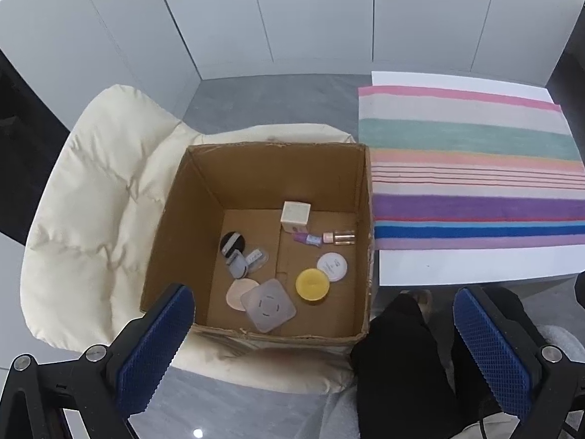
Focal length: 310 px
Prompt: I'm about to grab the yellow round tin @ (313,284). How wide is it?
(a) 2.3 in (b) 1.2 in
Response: (a)

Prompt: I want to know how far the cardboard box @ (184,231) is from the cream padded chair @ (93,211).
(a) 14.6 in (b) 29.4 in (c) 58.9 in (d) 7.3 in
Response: (d)

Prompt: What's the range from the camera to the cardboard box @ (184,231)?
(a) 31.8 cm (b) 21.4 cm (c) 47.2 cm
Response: (c)

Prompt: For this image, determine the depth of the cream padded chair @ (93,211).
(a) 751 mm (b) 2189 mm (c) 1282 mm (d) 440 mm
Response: (d)

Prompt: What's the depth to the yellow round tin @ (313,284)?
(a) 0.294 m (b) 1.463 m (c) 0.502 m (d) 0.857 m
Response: (c)

